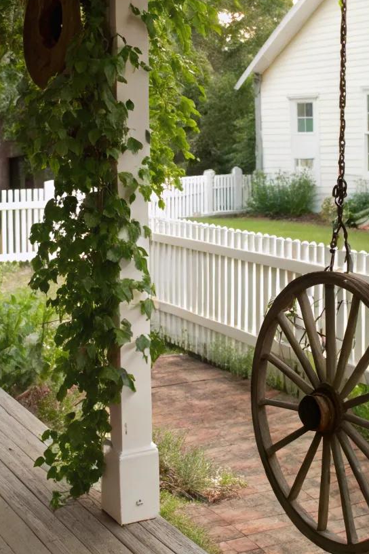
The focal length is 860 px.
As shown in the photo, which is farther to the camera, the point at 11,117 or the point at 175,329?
the point at 11,117

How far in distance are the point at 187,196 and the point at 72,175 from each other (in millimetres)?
12011

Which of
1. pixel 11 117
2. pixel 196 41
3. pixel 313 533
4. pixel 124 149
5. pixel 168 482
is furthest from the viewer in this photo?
pixel 196 41

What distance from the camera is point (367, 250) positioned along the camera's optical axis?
10.4m

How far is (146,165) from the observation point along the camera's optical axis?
3172mm

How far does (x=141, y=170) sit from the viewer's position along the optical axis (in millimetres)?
3120

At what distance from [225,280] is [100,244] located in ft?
11.8

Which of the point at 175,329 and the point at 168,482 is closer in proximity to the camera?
the point at 168,482

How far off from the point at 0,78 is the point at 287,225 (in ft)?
25.5

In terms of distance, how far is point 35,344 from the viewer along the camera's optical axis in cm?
574

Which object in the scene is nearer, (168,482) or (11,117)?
(168,482)

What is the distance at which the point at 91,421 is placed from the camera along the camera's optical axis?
3.19 meters

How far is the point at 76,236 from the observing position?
3.13 metres

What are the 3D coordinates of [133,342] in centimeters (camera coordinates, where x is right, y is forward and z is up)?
(-18, 319, -24)

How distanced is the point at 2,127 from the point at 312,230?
261 inches

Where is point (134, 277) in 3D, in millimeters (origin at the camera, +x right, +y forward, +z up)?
(-183, 3189, 1)

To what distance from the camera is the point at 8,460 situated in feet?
12.7

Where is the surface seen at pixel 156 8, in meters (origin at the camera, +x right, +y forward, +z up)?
(-0.15, 4.39, 1.40)

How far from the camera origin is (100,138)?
3041 millimetres

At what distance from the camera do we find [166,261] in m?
7.41

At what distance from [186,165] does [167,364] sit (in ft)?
40.6

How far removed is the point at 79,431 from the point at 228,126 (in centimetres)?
1605

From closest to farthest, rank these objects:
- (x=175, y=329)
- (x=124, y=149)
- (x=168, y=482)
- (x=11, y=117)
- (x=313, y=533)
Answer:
(x=313, y=533)
(x=124, y=149)
(x=168, y=482)
(x=175, y=329)
(x=11, y=117)
